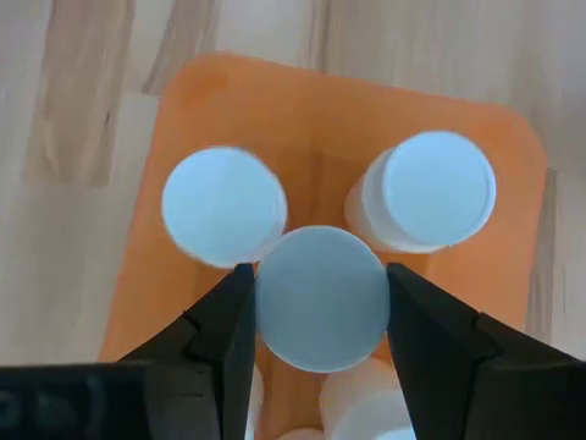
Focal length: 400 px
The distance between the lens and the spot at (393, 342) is 92 millimetres.
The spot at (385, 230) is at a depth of 131 millimetres.
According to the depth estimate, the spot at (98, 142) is 196 millimetres from the camera.
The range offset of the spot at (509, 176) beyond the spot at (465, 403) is 131 millimetres.
